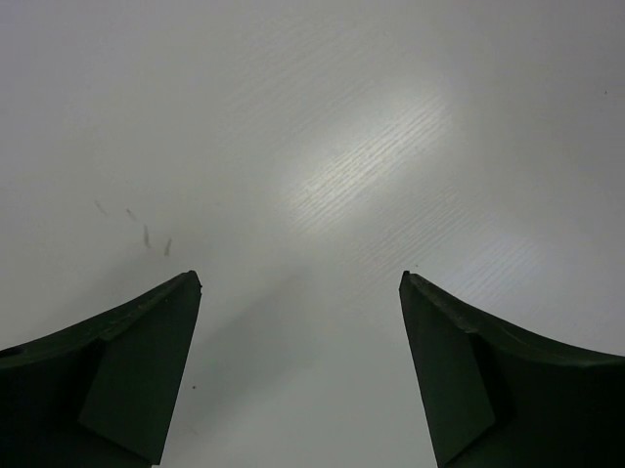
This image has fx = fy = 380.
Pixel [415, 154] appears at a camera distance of 31.3 cm.
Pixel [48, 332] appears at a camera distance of 27.8 cm.
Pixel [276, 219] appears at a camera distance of 29.9 cm.
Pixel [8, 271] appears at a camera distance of 27.4 cm.
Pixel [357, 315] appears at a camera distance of 30.8 cm.
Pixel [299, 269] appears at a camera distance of 30.2 cm.
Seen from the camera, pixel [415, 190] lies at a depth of 31.3 cm.
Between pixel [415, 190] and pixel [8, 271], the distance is 31.1 cm.
